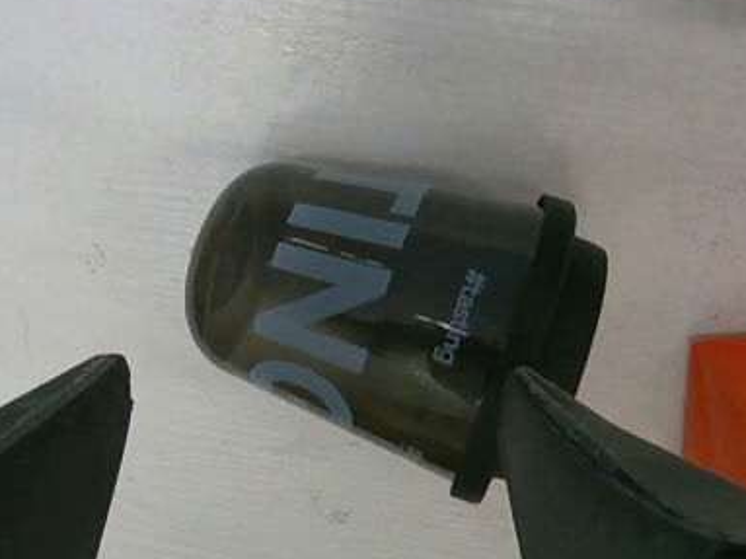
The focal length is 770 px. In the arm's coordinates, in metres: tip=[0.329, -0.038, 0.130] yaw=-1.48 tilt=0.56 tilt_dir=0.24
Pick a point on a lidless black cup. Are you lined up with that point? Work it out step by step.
Lidless black cup: at (382, 300)
Spot straight below the gripper: (328, 322)
Error right in the picture: about 0.012 m
Error up in the picture: about 0.007 m
Picture right, in the arm's axes = (cos(yaw), sin(yaw)) = (cos(-1.48), sin(-1.48)) = (0.091, -0.996)
Picture up, in the arm's axes = (-sin(yaw), cos(yaw)) = (0.996, 0.091)
Move = error right * picture right + error up * picture up = 0.012 * (0.091, -0.996) + 0.007 * (0.996, 0.091) = (0.008, -0.011) m
New position = tip + move = (0.329, -0.038) + (0.008, -0.011) = (0.337, -0.049) m
Length of the move = sqrt(0.008^2 + (-0.011)^2) = 0.014 m
Lined up (within 0.02 m)? 0.014 < 0.02, so yes
